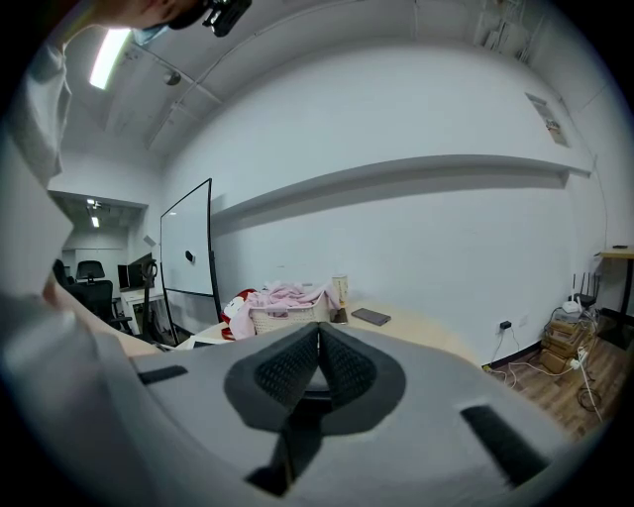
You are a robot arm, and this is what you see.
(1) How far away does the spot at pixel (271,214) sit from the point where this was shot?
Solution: 107.7 cm
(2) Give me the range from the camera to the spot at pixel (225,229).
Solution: 126.0 cm
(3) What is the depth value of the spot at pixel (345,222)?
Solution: 89.7 cm
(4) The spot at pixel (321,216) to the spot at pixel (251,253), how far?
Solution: 65.5 cm
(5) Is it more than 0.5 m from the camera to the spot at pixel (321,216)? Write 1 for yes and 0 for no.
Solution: 1
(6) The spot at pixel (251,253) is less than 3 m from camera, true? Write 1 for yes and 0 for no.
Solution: 1
